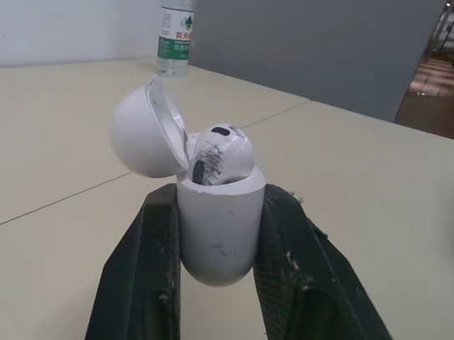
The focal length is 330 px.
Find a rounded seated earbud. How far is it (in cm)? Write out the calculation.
Position in the image: (222, 159)
Opposite edges: (193, 154), (253, 154)
Size in pixels = 253 − 193 = 60 px
Actual size ≈ 1.3 cm
Distance = focal length × actual size ÷ size in pixels = 330 × 1.3 ÷ 60 = 7.2 cm
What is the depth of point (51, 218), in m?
0.229
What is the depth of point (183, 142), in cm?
7.3
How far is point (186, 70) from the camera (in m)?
0.665
